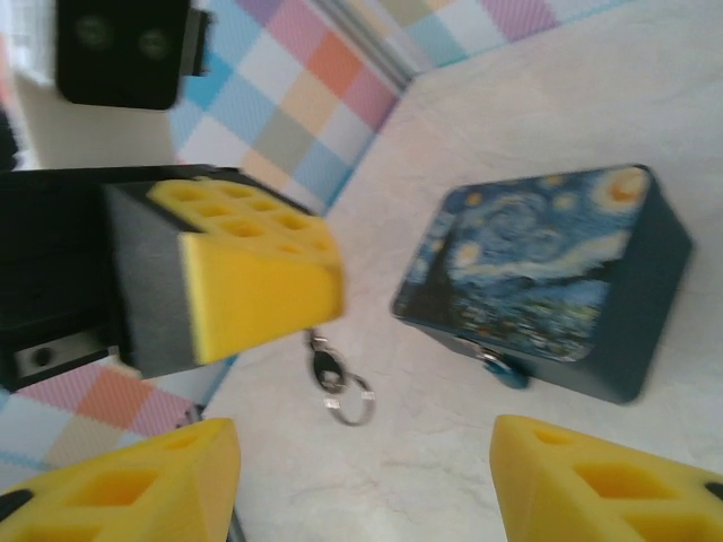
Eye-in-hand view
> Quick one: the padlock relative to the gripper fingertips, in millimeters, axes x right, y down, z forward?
100, 33, 222
